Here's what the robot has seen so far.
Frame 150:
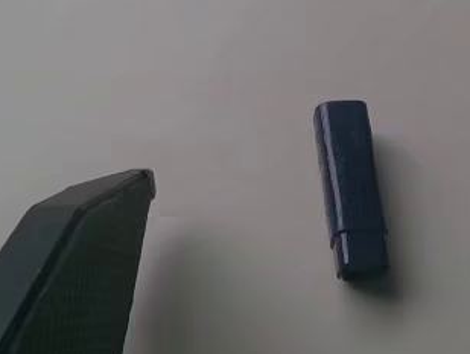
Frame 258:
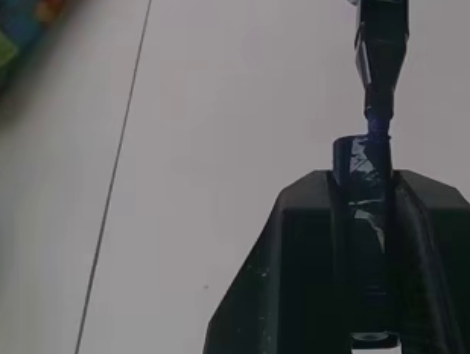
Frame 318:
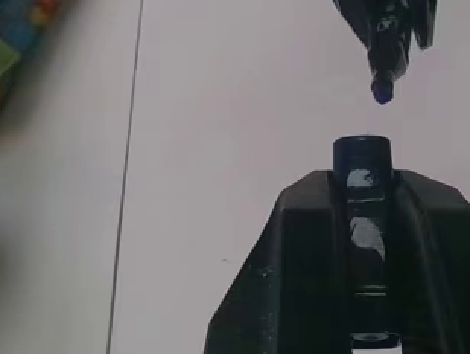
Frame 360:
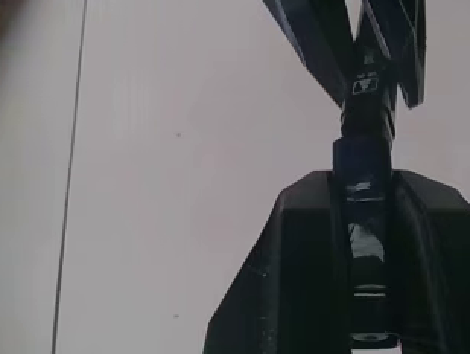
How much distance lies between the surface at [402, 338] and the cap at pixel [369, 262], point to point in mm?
Going straight from the surface at [402, 338] to the cap at pixel [369, 262] covers 12 millimetres.

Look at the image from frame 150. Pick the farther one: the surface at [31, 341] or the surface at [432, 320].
Of the pair the surface at [31, 341] and the surface at [432, 320], the one farther out is the surface at [432, 320].

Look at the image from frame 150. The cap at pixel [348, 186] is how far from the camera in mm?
Measured from the camera, the cap at pixel [348, 186] is 104 millimetres away.

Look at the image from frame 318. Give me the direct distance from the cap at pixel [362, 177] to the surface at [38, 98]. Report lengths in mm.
Between the cap at pixel [362, 177] and the surface at [38, 98], the distance is 353 millimetres.

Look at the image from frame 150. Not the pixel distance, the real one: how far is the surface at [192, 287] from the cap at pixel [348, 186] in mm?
As the crow flies, the surface at [192, 287] to the cap at pixel [348, 186] is 32 millimetres.

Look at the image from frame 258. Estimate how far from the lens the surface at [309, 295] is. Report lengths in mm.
The z-distance from the camera to the surface at [309, 295] is 68 millimetres.

